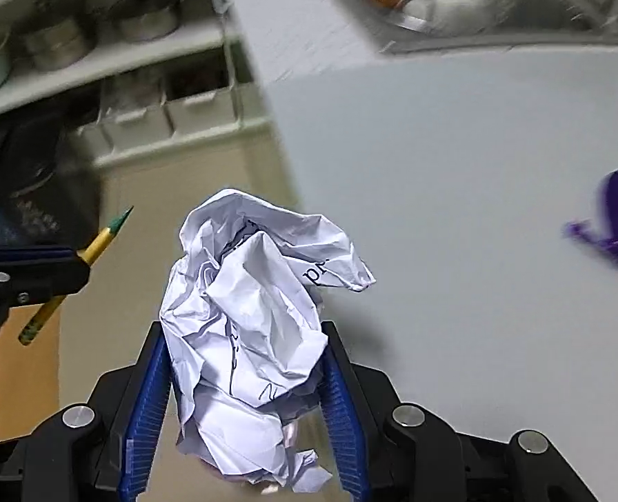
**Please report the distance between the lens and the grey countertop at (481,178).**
0.223 metres

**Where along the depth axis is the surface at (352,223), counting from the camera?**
0.209 metres

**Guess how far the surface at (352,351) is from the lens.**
0.176 metres

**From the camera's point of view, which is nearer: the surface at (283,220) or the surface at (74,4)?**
The surface at (283,220)

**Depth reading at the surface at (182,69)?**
1.294 metres

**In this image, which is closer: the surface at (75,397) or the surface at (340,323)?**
The surface at (340,323)

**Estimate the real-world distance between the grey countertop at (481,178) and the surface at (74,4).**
1.279 metres

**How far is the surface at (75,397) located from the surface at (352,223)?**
1.041 metres

